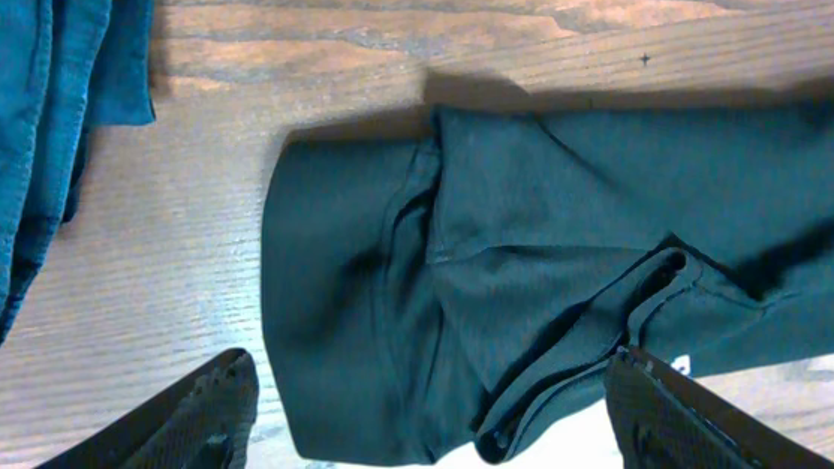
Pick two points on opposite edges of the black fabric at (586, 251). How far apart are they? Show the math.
Real span ≈ 15.5 cm
Endpoints: (581, 113), (593, 401)
Apparent span = sqrt((593 - 581)^2 + (401 - 113)^2) = 288 px
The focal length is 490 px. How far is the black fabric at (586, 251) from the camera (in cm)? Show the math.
Distance = focal length * real span / apparent span = 490 * 15.5 / 288 = 26.4 cm
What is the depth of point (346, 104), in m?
0.242
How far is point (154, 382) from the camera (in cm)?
25.0
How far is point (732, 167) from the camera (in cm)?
26.3
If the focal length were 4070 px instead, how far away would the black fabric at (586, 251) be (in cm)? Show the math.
Distance = focal length * real span / apparent span = 4070 * 15.5 / 288 = 219.0 cm
